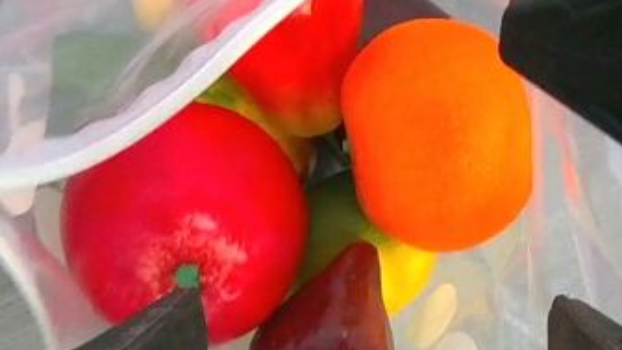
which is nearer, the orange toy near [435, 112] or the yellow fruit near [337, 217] The orange toy.
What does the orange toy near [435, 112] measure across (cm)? Around 5.7 cm.
